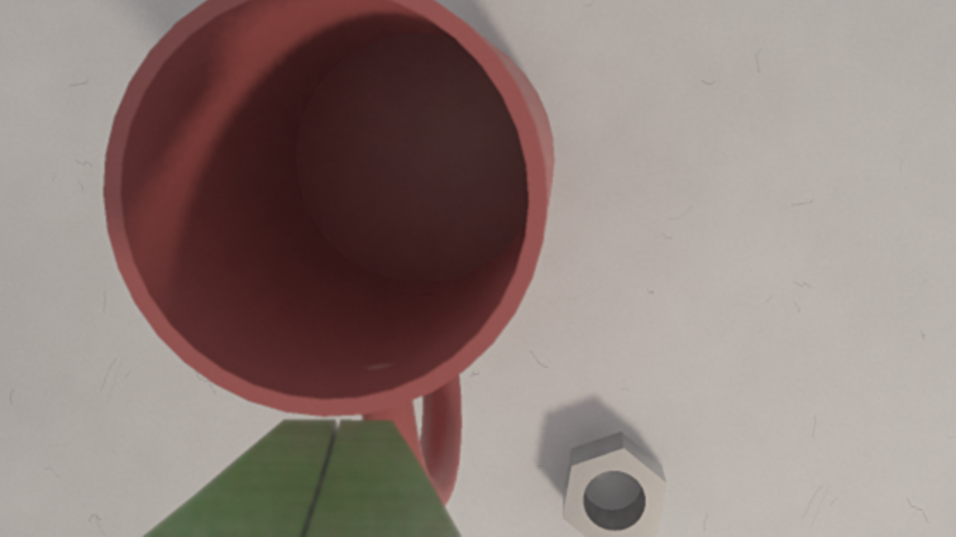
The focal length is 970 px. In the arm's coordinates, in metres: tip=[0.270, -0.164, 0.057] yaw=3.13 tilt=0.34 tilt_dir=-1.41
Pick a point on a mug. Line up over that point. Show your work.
Mug: pixel (330, 199)
Going straight down, the gripper lands at: (377, 399)
Offset right in the picture ~ -0.033 m
Offset up in the picture ~ 0.023 m
Picture right, in the arm's axes = (cos(yaw), sin(yaw)) = (cos(3.13), sin(3.13)) = (-1.000, 0.012)
Picture up, in the arm's axes = (-sin(yaw), cos(yaw)) = (-0.012, -1.000)
Move = offset right * picture right + offset up * picture up = -0.033 * (-1.000, 0.012) + 0.023 * (-0.012, -1.000) = (0.033, -0.023) m
New position = tip + move = (0.270, -0.164) + (0.033, -0.023) = (0.303, -0.187) m
Distance to move = sqrt(0.033**2 + (-0.023)**2) = 0.040 m
Lined up before the move (within 0.02 m)? 0.040 >= 0.02, so no
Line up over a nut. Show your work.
Nut: pixel (614, 458)
Going straight down, the gripper lands at: (377, 399)
Offset right in the picture ~ 0.045 m
Offset up in the picture ~ -0.045 m
Picture right, in the arm's axes = (cos(yaw), sin(yaw)) = (cos(3.13), sin(3.13)) = (-1.000, 0.012)
Picture up, in the arm's axes = (-sin(yaw), cos(yaw)) = (-0.012, -1.000)
Move = offset right * picture right + offset up * picture up = 0.045 * (-1.000, 0.012) + (-0.045) * (-0.012, -1.000) = (-0.044, 0.046) m
New position = tip + move = (0.270, -0.164) + (-0.044, 0.046) = (0.226, -0.118) m
Distance to move = sqrt((-0.044)**2 + 0.046**2) = 0.064 m
Lined up before the move (within 0.02 m)? 0.064 >= 0.02, so no
